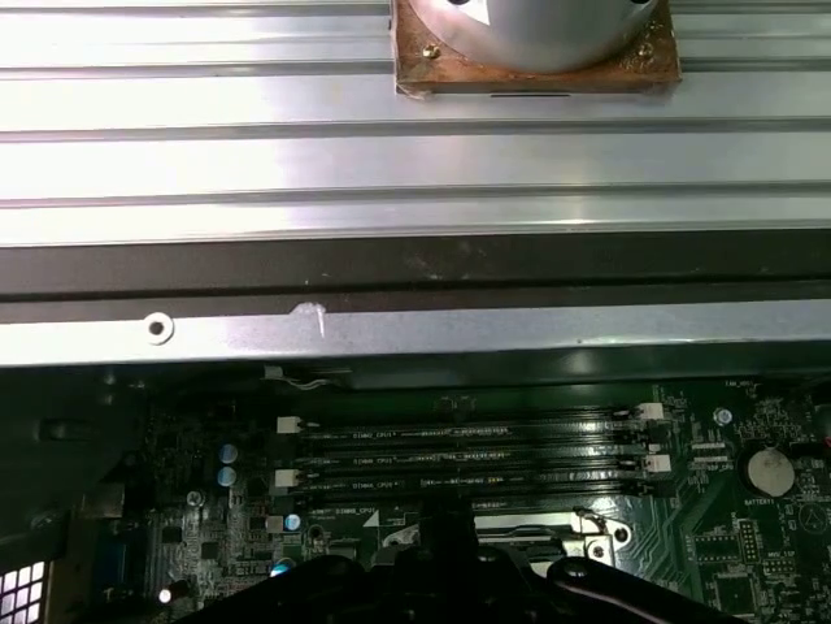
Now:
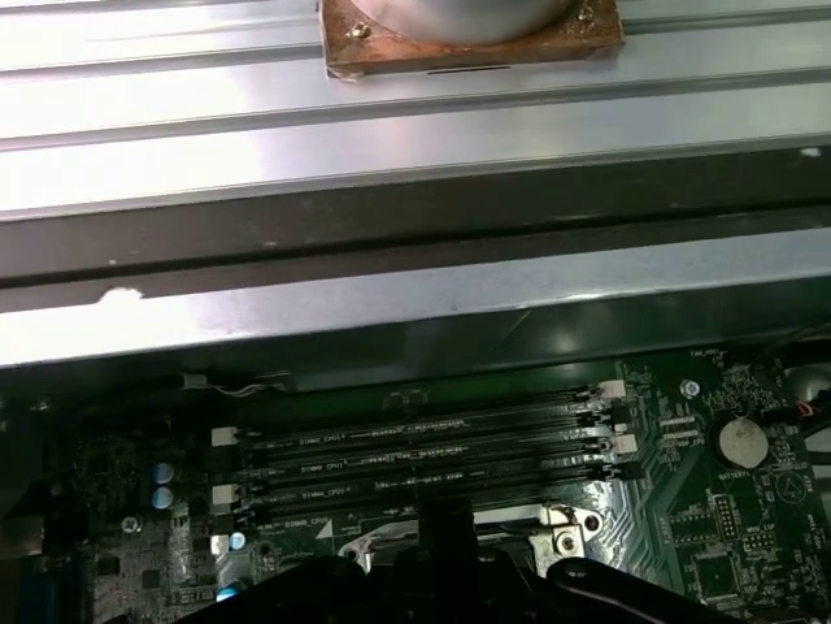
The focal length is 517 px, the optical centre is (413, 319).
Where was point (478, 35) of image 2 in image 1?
[542, 64]
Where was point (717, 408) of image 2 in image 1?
[747, 437]
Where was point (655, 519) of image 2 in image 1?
[681, 536]
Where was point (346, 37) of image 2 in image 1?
[416, 56]
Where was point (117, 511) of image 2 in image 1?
[182, 485]
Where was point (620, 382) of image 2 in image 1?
[658, 405]
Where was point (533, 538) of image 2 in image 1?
[566, 544]
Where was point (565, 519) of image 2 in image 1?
[596, 528]
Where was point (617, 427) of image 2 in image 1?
[651, 446]
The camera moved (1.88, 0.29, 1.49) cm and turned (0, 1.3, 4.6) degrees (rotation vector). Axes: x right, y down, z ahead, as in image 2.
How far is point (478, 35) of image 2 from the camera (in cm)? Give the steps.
Match in image 1: (542, 64)
Lens distortion: small
With the camera's turn undone = (542, 64) rotated by (0, -1.3, -4.6) degrees = (509, 56)
Parallax in x = 509 − 478 = 31 px
Pixels from centre = 509 − 413 = 96 px
Depth = (focal length × move right − pixels from centre × move ahead) ÷ parallax = (517 × 1.88 − 96 × 1.49) ÷ 31 = (971.96 − 143.04) ÷ 31 = 828.92 ÷ 31 = 26.7 cm
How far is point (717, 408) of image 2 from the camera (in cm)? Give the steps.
Match in image 1: (747, 437)
Lens distortion: small
With the camera's turn undone = (747, 437) rotated by (0, -1.3, -4.6) degrees = (739, 409)
Parallax in x = 739 − 717 = 22 px
Pixels from centre = 739 − 413 = 326 px
Depth = (focal length × move right − pixels from centre × move ahead) ÷ parallax = (517 × 1.88 − 326 × 1.49) ÷ 22 = (971.96 − 485.74) ÷ 22 = 486.22 ÷ 22 = 22.1 cm
